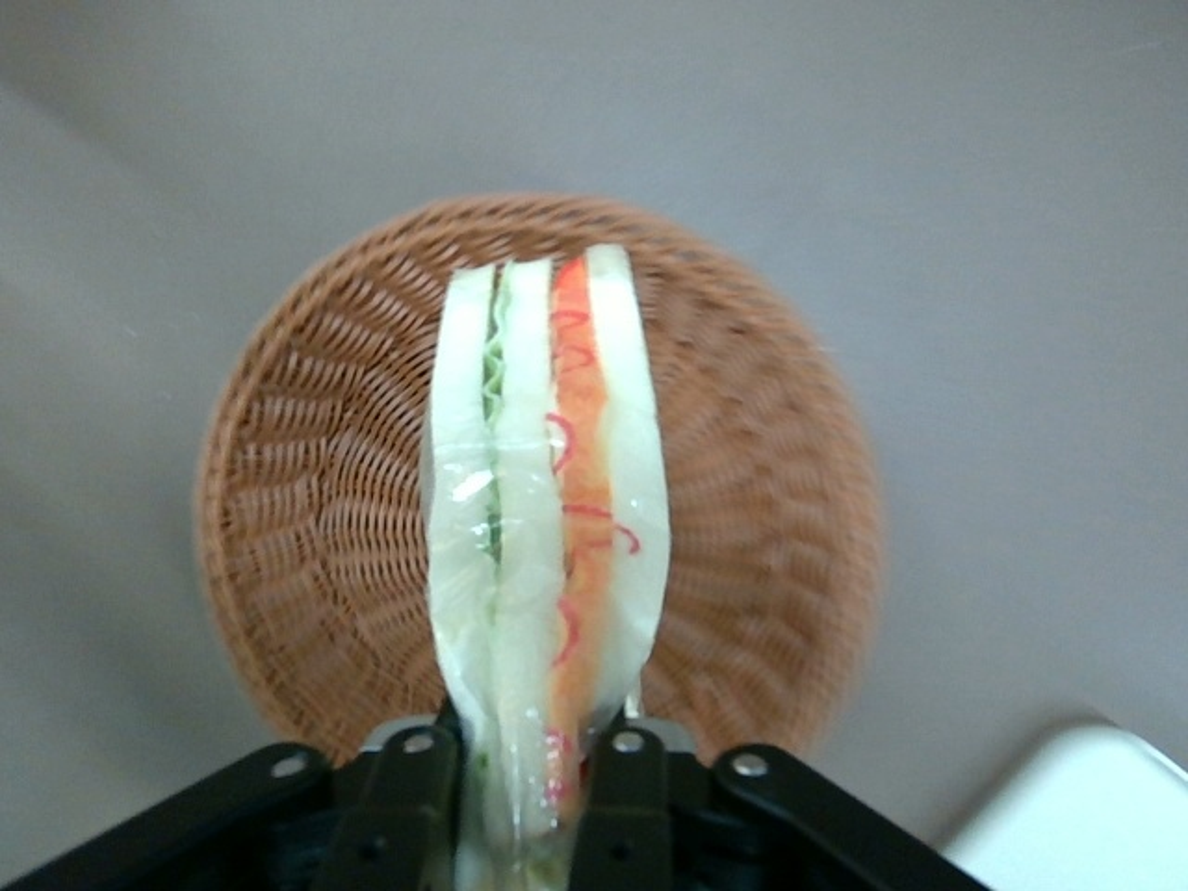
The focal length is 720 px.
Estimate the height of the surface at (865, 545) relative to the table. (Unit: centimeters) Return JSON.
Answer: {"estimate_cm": 5.7}
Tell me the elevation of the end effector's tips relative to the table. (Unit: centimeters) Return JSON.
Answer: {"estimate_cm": 19.2}
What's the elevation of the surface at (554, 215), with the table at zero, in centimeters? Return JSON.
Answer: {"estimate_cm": 5.7}
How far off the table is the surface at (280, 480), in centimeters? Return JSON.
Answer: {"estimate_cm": 2.9}
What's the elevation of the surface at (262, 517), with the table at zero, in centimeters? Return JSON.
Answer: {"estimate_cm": 3.6}
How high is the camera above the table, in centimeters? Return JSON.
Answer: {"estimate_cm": 34.6}
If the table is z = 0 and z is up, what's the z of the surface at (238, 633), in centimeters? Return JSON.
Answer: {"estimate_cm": 5.1}
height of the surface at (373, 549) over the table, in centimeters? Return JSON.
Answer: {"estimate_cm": 1.5}
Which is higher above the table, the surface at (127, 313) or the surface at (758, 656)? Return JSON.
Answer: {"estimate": "surface at (758, 656)"}
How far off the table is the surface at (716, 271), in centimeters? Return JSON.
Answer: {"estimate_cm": 5.7}
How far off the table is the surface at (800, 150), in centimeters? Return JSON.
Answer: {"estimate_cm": 0.0}
